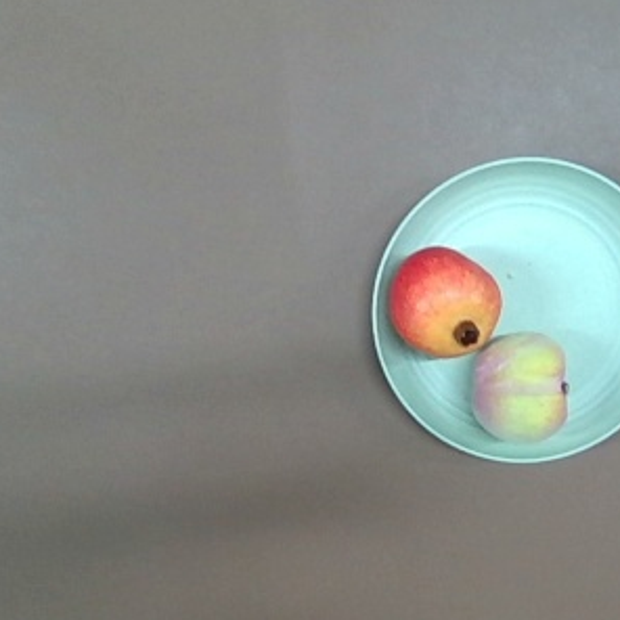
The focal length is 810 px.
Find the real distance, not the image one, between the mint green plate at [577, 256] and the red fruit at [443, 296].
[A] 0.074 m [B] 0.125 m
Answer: [B] 0.125 m
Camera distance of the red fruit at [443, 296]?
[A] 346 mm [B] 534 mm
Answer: [B] 534 mm
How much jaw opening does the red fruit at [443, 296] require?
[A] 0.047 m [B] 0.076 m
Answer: [B] 0.076 m
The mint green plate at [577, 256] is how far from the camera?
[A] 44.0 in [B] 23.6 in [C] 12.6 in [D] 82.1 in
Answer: [B] 23.6 in
